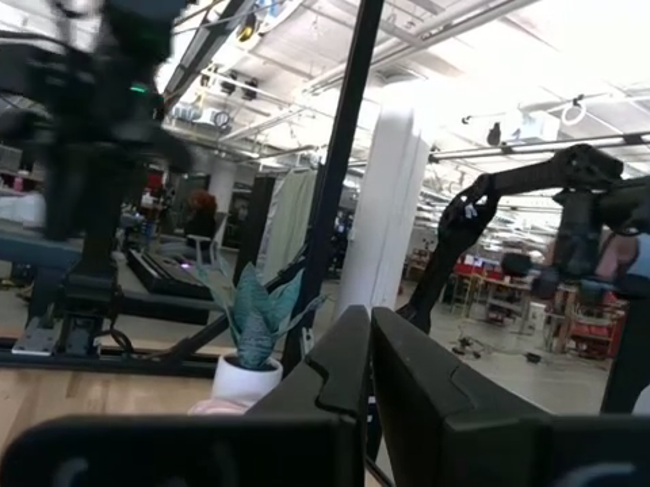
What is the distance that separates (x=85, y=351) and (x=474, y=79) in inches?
158.85

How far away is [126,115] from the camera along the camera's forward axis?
1.144 ft

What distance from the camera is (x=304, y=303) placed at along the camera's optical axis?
0.707 meters

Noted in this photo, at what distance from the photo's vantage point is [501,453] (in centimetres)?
4.3

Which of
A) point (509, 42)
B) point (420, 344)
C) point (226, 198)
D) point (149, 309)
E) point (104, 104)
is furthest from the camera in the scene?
point (226, 198)

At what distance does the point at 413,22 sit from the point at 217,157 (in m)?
2.437

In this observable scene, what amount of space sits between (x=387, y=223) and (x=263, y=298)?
3.048 m

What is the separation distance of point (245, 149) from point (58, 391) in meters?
4.413

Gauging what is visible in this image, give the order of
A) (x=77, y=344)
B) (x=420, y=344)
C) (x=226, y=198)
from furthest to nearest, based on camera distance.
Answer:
1. (x=226, y=198)
2. (x=77, y=344)
3. (x=420, y=344)

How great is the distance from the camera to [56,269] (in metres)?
0.878

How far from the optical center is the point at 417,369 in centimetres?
7.1

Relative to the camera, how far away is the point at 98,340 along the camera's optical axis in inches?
26.35

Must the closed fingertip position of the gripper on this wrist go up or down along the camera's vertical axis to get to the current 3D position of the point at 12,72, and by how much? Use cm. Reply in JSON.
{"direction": "up", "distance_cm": 15.9}

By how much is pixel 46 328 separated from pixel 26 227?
15.43 inches

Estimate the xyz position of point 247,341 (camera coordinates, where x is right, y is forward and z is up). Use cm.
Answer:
(-10.8, 61.0, -13.7)

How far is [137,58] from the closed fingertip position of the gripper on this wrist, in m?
0.334

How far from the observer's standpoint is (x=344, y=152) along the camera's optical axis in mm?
765

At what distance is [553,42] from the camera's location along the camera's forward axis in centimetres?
323.1

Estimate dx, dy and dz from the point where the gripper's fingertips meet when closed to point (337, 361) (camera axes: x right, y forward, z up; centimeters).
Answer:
(-0.9, -3.6, 0.0)

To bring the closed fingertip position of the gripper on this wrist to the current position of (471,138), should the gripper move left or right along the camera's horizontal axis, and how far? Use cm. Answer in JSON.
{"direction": "right", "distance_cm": 158.0}

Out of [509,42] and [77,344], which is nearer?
[77,344]

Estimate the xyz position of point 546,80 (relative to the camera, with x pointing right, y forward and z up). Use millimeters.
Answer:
(1886, 3697, 1388)

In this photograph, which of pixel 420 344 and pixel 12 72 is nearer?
pixel 420 344

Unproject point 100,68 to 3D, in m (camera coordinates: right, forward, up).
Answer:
(-0.173, 0.340, 0.136)

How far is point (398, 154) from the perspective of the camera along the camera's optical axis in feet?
11.733

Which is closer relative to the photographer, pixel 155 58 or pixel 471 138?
pixel 155 58
